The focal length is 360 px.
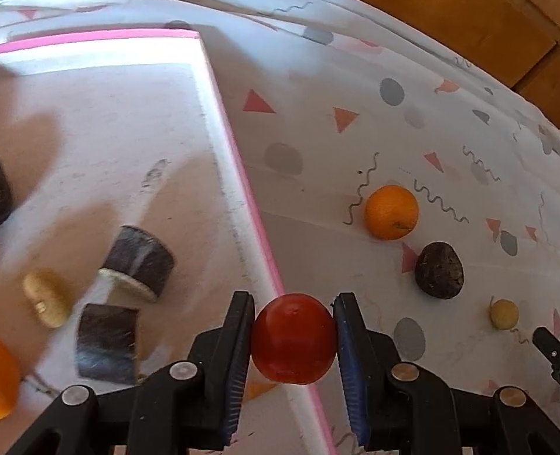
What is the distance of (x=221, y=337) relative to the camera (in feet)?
0.291

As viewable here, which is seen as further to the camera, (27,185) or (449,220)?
(449,220)

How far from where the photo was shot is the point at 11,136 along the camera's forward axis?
18.0cm

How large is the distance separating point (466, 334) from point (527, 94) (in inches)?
18.37

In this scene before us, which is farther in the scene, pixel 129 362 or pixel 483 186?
pixel 483 186

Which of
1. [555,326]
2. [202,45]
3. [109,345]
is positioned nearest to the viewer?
[109,345]

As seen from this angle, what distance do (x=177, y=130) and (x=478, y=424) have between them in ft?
0.744

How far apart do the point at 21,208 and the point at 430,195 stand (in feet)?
1.036

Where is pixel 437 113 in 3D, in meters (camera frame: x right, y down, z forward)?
(0.176, -0.126, 0.360)

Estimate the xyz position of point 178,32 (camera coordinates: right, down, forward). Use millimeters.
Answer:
(-77, -143, 231)

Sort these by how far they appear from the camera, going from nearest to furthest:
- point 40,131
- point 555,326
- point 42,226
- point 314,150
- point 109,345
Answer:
1. point 109,345
2. point 42,226
3. point 40,131
4. point 314,150
5. point 555,326

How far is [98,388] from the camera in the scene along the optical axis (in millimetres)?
144

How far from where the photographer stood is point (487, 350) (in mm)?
247

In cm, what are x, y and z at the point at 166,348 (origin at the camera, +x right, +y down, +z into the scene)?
(-5.7, 6.1, 16.7)

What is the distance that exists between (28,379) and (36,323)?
0.096 ft

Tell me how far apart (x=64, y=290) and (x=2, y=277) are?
47mm

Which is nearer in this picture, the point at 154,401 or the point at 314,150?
the point at 154,401

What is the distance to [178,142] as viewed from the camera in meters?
0.222

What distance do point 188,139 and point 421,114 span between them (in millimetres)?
255

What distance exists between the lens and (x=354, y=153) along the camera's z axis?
0.289 metres

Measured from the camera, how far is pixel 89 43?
21.0 cm

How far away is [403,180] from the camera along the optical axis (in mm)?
298

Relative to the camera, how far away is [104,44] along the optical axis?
21.6cm
